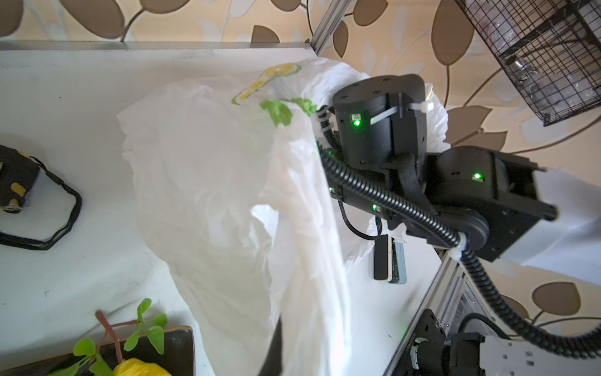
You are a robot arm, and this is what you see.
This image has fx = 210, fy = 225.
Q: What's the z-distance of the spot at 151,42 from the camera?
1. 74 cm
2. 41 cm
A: 2. 41 cm
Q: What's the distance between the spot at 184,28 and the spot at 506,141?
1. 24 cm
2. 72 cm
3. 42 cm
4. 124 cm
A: 2. 72 cm
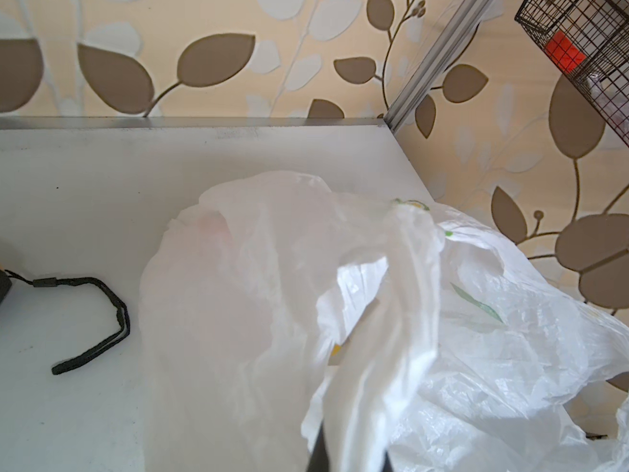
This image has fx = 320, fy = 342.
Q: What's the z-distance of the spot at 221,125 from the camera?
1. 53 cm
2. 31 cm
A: 1. 53 cm
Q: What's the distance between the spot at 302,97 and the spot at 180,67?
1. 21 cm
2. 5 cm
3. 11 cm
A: 1. 21 cm
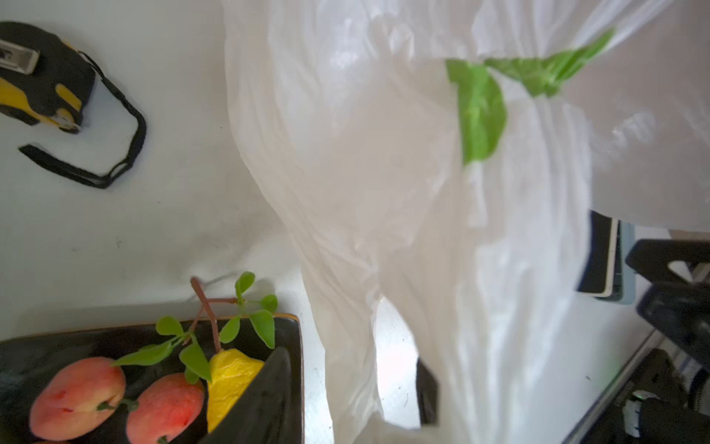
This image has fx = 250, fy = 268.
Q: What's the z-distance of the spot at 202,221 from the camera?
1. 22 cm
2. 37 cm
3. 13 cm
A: 1. 22 cm
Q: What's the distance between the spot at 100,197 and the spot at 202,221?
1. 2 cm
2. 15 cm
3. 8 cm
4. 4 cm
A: 3. 8 cm
